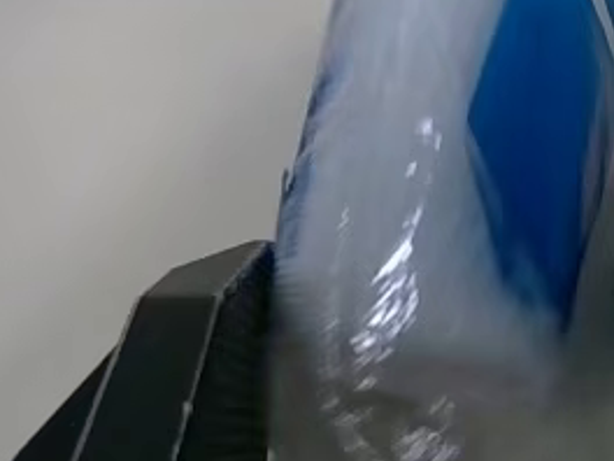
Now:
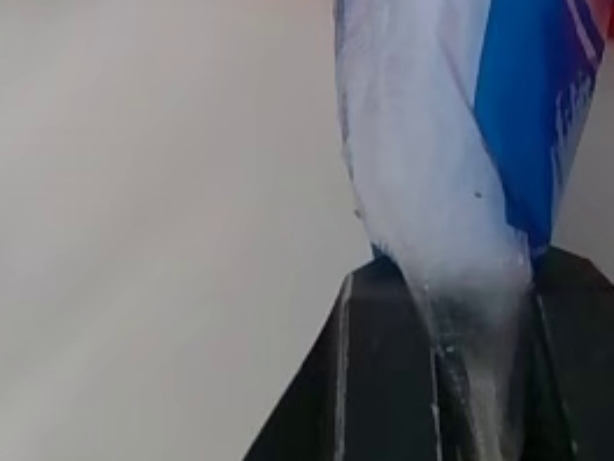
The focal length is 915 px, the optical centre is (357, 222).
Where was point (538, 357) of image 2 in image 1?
on the gripper
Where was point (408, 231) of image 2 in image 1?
moved
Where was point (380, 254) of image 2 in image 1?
on the gripper
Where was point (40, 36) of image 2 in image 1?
out of view
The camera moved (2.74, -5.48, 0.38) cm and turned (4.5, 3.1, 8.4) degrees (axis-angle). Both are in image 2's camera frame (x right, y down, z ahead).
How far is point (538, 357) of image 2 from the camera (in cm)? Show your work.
Match in image 1: it moves with the camera, so can't triangulate
Estimated depth ≈ 7.0 cm
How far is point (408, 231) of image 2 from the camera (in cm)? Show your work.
Match in image 1: it moved, so can't triangulate
Estimated depth ≈ 7.6 cm
